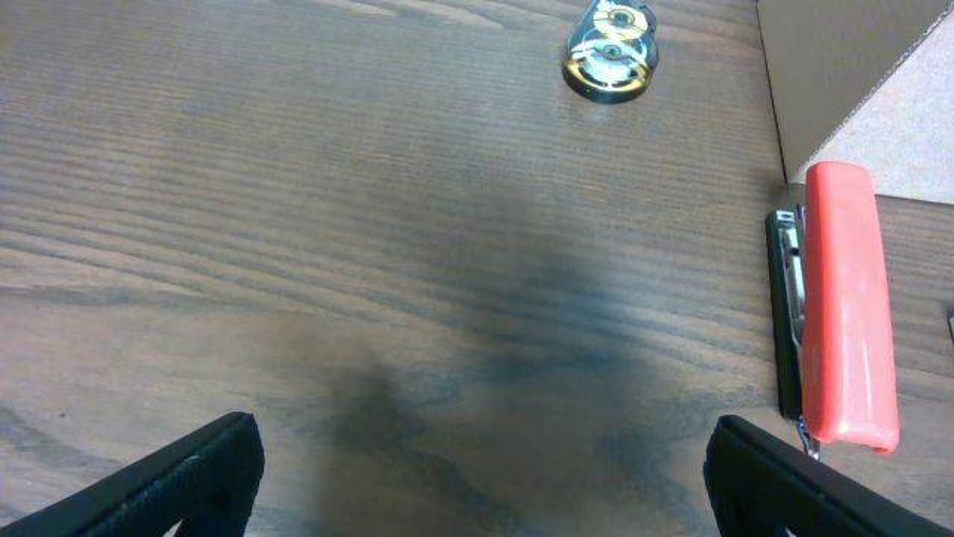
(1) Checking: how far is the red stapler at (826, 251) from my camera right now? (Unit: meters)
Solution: 0.165 m.
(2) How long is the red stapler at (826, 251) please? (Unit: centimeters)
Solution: 9.8 cm.
